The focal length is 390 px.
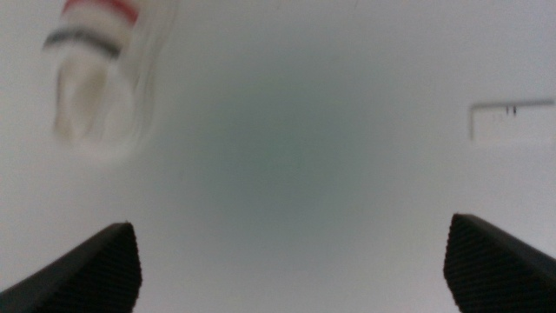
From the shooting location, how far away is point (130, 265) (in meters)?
0.116

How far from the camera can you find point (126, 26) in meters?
0.223

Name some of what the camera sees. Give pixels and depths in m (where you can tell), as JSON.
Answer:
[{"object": "pale rectangular fitting", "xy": [512, 121], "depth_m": 0.253}, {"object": "shoe", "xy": [94, 78]}]

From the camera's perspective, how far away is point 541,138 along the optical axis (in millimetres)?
254

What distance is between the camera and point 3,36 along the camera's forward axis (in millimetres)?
251

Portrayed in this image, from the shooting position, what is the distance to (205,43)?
0.250m

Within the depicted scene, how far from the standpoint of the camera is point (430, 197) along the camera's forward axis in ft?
0.855

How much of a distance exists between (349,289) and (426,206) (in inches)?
3.02

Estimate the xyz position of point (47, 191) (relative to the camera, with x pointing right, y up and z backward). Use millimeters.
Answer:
(-154, -24, -264)

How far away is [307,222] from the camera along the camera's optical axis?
0.869 feet

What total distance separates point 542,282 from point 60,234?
0.908 ft

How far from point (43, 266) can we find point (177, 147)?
0.413 feet

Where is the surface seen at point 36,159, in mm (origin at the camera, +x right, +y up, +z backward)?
(-159, -3, -261)

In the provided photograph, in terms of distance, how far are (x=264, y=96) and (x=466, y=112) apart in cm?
13.0

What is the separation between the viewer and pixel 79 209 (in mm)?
265
